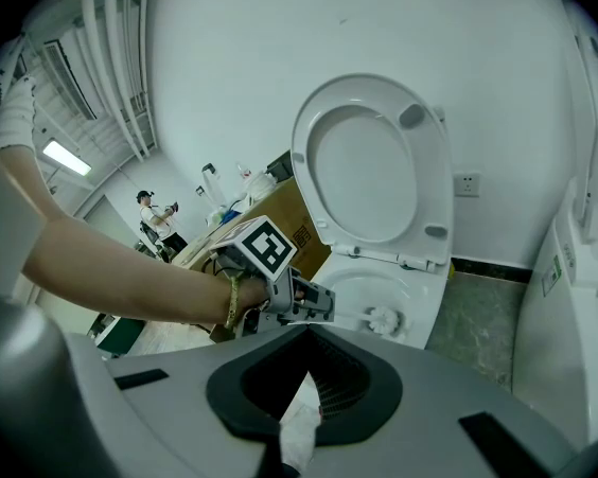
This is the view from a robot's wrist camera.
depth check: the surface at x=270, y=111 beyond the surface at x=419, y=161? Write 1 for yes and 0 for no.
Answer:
1
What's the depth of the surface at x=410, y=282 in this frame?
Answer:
0.325 m.
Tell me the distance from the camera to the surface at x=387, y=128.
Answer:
0.217 m.
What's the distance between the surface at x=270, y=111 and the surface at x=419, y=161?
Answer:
0.734 m.
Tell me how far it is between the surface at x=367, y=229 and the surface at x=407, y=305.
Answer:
0.230 m.
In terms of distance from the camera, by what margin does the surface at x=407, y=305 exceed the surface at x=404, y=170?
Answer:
0.108 m.
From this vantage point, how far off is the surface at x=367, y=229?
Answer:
0.375 m.
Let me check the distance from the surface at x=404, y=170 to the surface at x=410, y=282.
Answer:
0.257 m.
